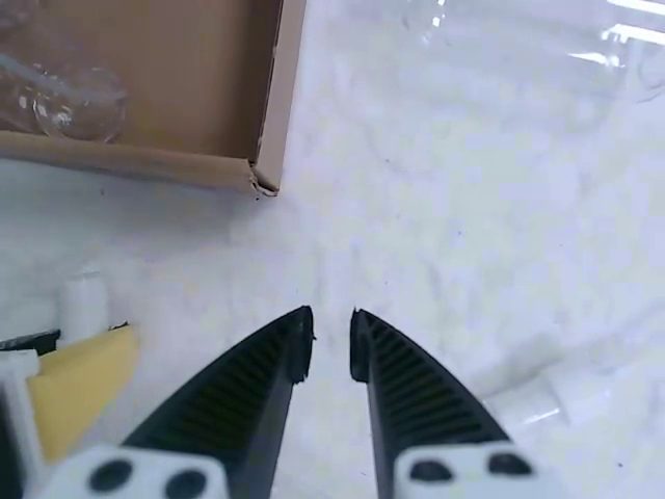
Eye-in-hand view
The spot at pixel x=290, y=237: more than 9 centimeters from the lens or not?
Options: Yes | No
Yes
Work out how far the spot at pixel x=639, y=235 is from the camera's viewpoint.
Options: 28.1 centimeters | 12.9 centimeters | 41.5 centimeters | 19.0 centimeters
19.0 centimeters
What's the straight distance from the spot at pixel x=311, y=131 over to the spot at pixel x=290, y=237?
Options: 2.5 centimeters | 0.8 centimeters | 4.5 centimeters | 1.4 centimeters
4.5 centimeters
Estimate the distance between the camera and the spot at pixel x=457, y=81.
Options: 13.3 centimeters | 19.1 centimeters
19.1 centimeters
